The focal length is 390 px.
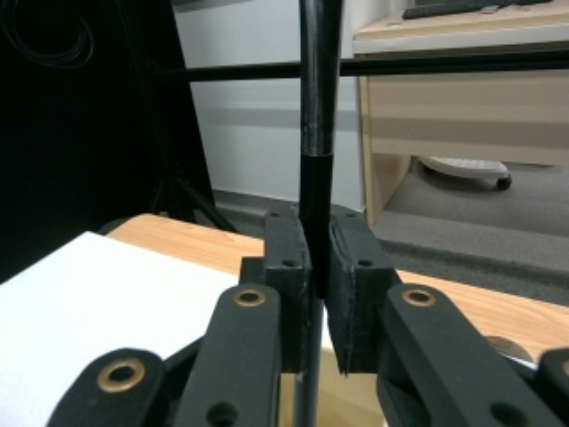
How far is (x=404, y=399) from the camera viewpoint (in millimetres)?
68

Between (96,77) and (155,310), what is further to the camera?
(96,77)

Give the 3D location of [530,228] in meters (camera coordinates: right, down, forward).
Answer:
(0.907, 0.056, 1.433)

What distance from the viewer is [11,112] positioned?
107.2 centimetres

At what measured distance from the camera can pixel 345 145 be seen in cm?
143.7

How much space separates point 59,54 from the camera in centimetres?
116.6

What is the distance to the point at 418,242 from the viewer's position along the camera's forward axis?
1.451 metres

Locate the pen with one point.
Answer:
(319, 107)

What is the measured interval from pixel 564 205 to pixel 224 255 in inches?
61.33

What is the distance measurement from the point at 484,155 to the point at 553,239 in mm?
424

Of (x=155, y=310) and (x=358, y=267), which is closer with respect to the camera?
(x=358, y=267)

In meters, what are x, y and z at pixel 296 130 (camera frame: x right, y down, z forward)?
(0.044, -0.317, 1.488)

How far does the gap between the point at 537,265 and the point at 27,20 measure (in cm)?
172.2

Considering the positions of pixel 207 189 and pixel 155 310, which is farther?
pixel 207 189

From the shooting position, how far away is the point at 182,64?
4.434ft

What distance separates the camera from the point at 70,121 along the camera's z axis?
121.7cm

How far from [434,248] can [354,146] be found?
470 mm

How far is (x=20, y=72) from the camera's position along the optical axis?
3.524 feet
